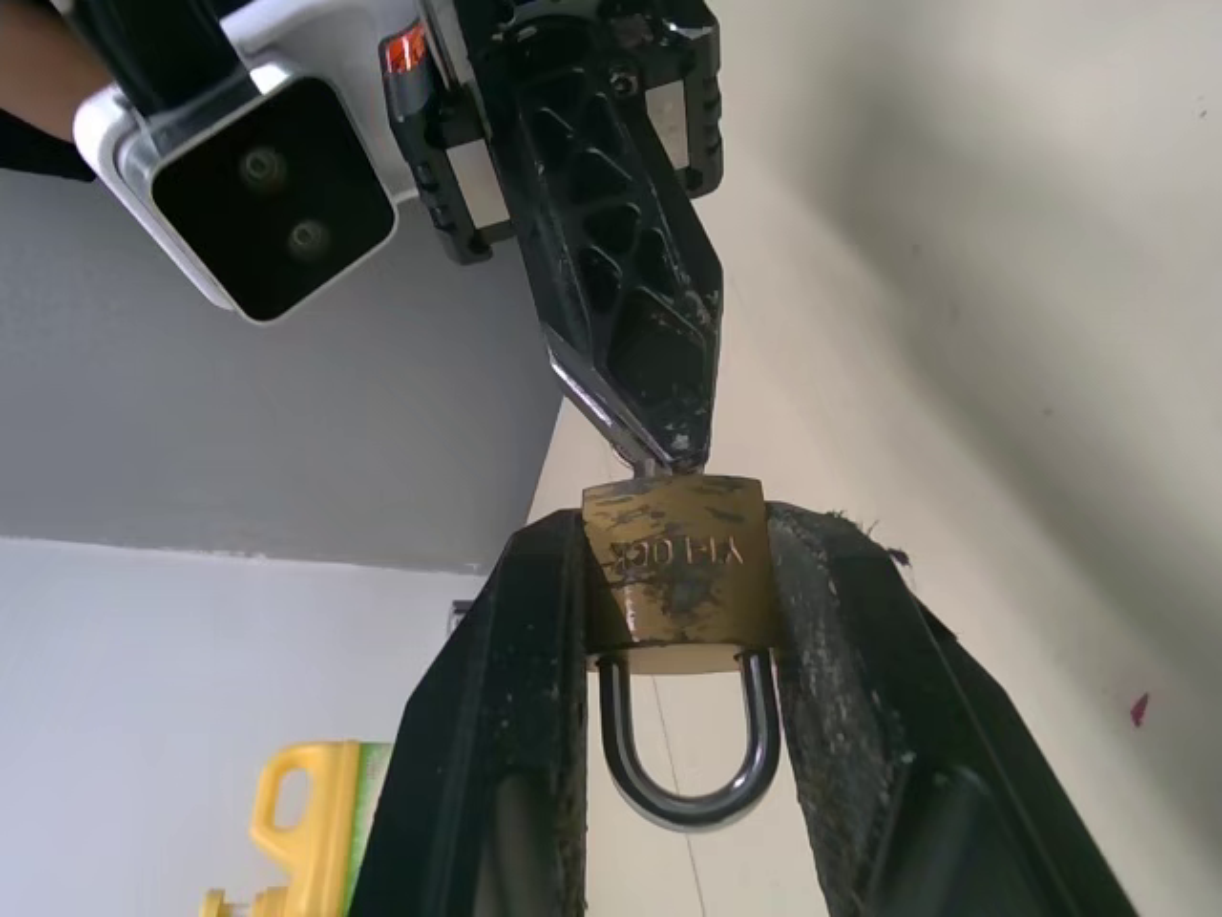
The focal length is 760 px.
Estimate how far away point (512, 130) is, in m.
0.122
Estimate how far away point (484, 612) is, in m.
0.074
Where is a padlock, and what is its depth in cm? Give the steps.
Pixel: (684, 591)
Endpoints: (679, 476), (690, 829)
Size in the image = sqrt((690 - 679)^2 + (829 - 476)^2) = 353 px
Real size: about 4.2 cm
Distance from the camera = focal length * real size / size in the image = 760 * 4.2 / 353 = 9.0 cm
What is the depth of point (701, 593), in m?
0.088
